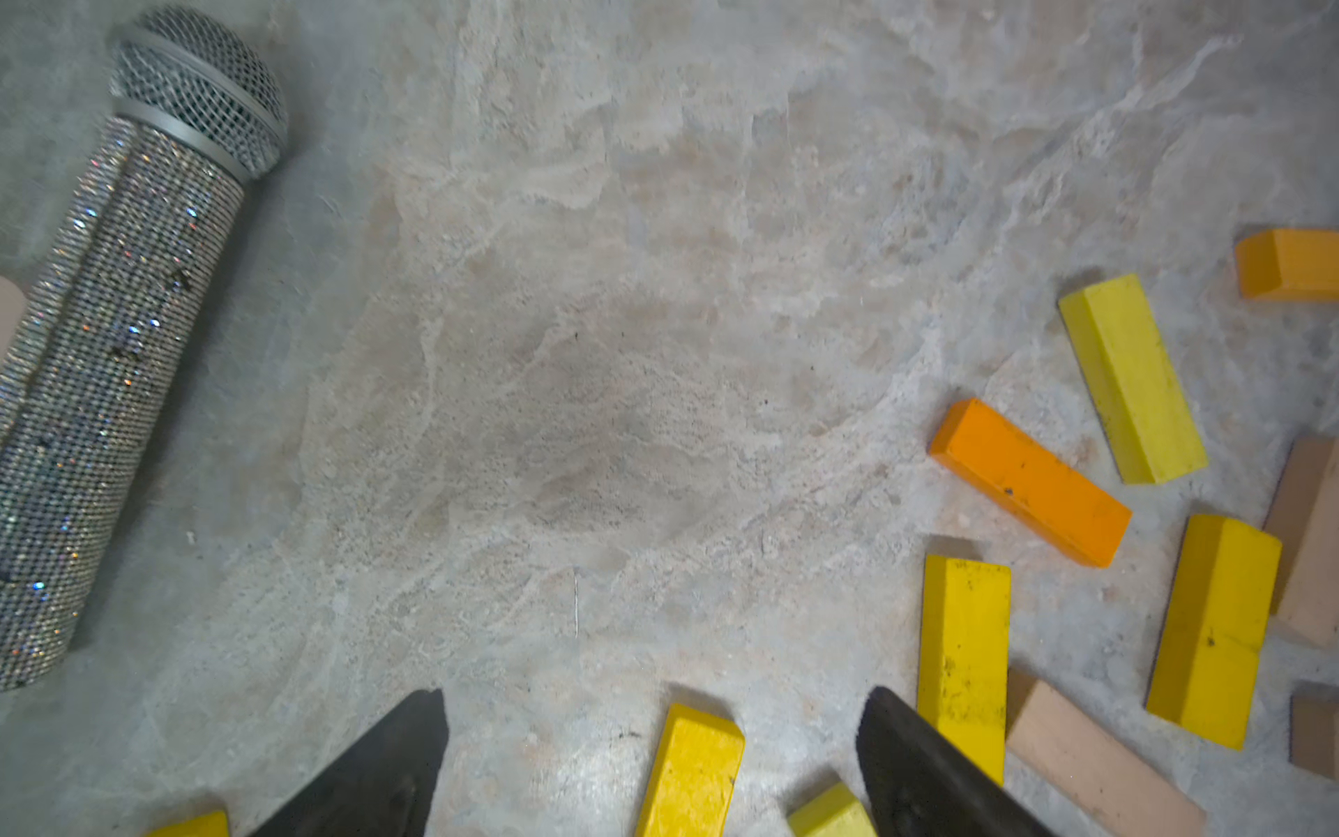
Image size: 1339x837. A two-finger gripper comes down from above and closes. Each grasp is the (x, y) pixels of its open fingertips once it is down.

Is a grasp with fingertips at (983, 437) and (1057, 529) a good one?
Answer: No

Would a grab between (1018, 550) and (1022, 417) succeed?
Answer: Yes

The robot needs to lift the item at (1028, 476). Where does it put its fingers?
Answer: [[995, 533], [1044, 434]]

